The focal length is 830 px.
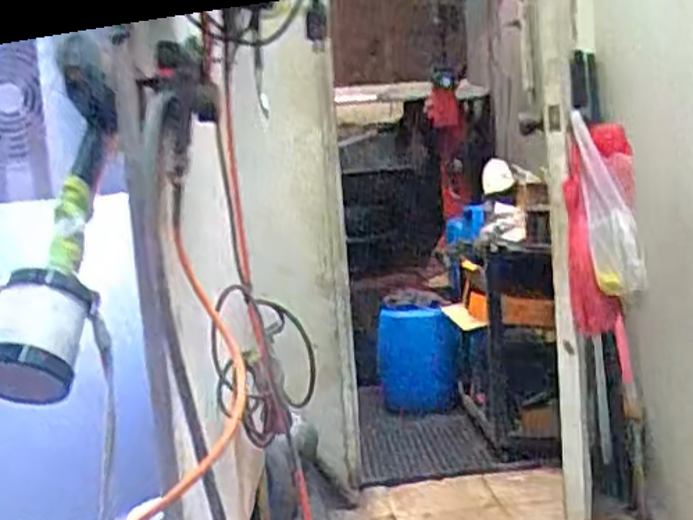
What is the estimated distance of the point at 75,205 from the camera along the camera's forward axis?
0.832 metres

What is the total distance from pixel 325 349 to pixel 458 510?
0.594 metres

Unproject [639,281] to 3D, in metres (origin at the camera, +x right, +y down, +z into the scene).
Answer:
(0.598, 0.044, 1.680)

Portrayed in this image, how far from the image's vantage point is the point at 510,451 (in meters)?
2.649

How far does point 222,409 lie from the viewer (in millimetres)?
1114

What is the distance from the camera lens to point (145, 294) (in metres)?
0.874

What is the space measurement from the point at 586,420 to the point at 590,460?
0.136 meters

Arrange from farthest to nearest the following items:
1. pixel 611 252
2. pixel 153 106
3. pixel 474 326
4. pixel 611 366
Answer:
pixel 474 326 → pixel 611 366 → pixel 611 252 → pixel 153 106

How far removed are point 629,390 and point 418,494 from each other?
0.653 m

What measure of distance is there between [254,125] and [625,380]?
1162mm

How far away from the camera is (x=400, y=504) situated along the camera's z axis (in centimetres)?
227.2

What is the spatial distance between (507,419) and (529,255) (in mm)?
633

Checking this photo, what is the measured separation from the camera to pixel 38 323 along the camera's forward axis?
741 mm

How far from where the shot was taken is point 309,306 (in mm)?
2516

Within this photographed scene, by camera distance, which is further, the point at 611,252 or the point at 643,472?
the point at 643,472

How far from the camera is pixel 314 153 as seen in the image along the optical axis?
223.5cm

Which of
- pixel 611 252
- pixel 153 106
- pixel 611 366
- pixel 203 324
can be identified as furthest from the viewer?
pixel 611 366

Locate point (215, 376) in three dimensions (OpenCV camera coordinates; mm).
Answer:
(-170, 151, 1088)

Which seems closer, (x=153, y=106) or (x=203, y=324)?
(x=153, y=106)

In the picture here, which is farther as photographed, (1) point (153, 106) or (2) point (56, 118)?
(2) point (56, 118)

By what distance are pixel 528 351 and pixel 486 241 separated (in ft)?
1.389

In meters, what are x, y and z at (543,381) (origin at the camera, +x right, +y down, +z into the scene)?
(0.601, 0.371, 2.517)

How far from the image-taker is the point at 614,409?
2.063m
